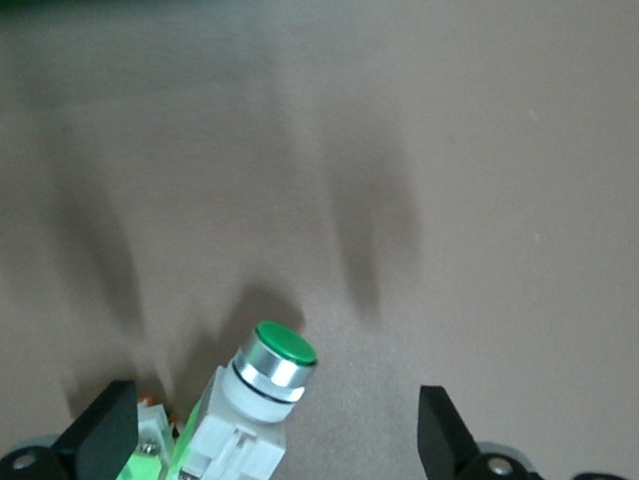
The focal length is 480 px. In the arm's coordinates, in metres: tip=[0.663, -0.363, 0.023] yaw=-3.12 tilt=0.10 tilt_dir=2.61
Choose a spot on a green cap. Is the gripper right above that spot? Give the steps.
Green cap: at (288, 343)
Where the gripper would land: (279, 413)
Offset right in the picture ≈ 0.003 m
Offset up in the picture ≈ 0.022 m
Picture right, in the arm's axes = (cos(yaw), sin(yaw)) = (cos(-3.12), sin(-3.12)) = (-1.000, -0.022)
Picture up, in the arm's axes = (-sin(yaw), cos(yaw)) = (0.022, -1.000)
Move = offset right · picture right + offset up · picture up = 0.003 · (-1.000, -0.022) + 0.022 · (0.022, -1.000) = (-0.003, -0.022) m
Target = tip + move = (0.663, -0.363) + (-0.003, -0.022) = (0.660, -0.385) m
Distance to move = √((-0.003)² + (-0.022)²) = 0.022 m
Lined up (within 0.02 m)? 0.022 ≥ 0.02, so no
